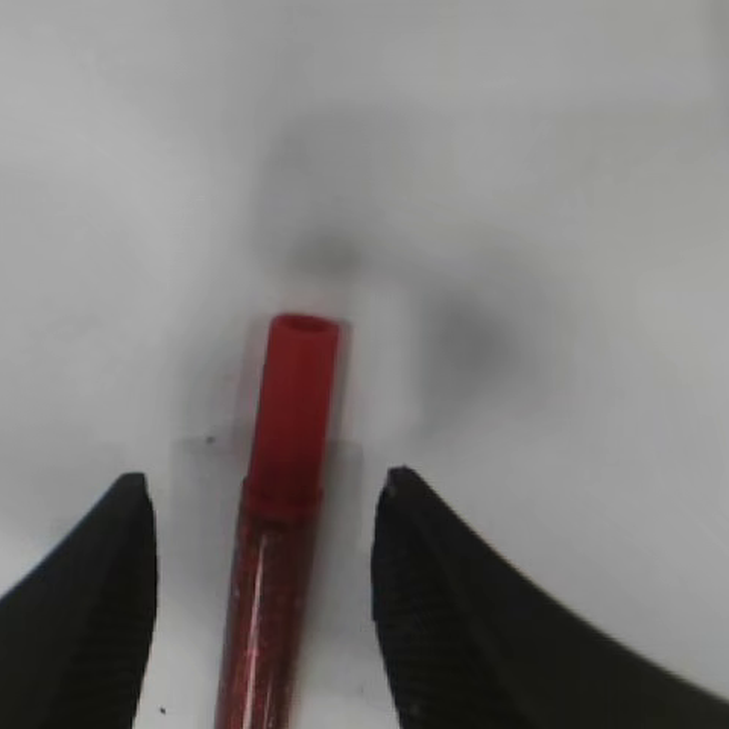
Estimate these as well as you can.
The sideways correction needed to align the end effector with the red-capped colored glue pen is 4 millimetres to the right.
